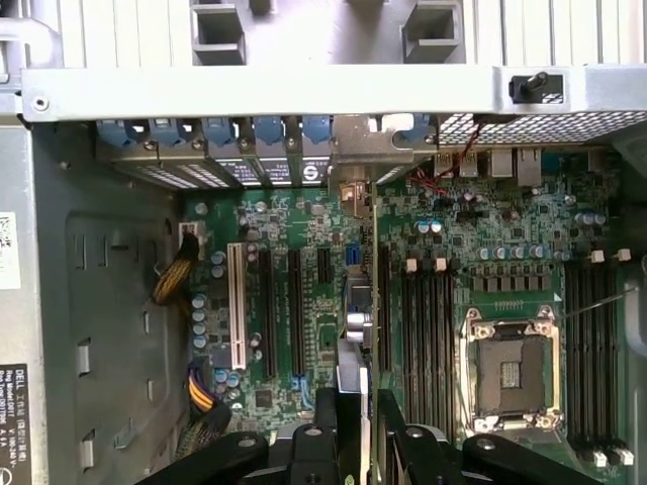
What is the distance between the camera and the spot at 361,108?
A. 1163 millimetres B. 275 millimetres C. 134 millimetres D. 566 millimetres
C
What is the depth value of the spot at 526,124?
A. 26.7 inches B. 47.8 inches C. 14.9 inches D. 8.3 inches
D
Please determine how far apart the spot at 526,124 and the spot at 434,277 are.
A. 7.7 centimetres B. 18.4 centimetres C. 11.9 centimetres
C
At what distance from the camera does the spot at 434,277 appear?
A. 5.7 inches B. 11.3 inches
B
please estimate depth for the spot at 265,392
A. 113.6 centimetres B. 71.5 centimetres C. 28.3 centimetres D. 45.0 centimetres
C
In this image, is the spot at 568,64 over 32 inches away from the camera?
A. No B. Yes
A
